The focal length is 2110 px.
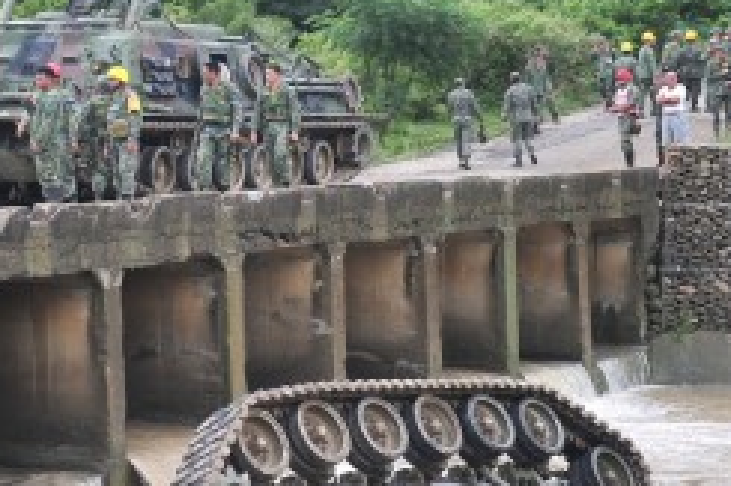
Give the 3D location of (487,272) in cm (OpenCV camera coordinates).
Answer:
(154, 37, 2690)

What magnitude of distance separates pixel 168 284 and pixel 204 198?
1.43m

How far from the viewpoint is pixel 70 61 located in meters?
26.0

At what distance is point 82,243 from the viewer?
19.0m

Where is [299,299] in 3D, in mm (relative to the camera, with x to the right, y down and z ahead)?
(-726, 626, 23375)

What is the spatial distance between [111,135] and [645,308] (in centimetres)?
945

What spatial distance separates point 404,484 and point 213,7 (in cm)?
3311

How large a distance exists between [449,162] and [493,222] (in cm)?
923

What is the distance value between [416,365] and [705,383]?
529 cm

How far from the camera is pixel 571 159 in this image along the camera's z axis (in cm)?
3392

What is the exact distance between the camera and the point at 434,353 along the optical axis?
81.2ft

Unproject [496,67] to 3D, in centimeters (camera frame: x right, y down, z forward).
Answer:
(275, -370, 4455)

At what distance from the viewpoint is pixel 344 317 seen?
23.9 metres

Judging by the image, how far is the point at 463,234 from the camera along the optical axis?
26632 mm

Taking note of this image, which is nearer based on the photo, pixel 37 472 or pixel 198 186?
pixel 37 472

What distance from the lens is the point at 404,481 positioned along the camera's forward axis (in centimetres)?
1688

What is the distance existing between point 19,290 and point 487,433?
16.5 ft

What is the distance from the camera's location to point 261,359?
23464 millimetres

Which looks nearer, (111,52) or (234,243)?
(234,243)

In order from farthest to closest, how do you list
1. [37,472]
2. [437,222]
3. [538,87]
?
[538,87] → [437,222] → [37,472]

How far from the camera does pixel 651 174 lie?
1153 inches

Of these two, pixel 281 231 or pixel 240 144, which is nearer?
pixel 281 231

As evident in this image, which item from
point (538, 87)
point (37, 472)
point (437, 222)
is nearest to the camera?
point (37, 472)
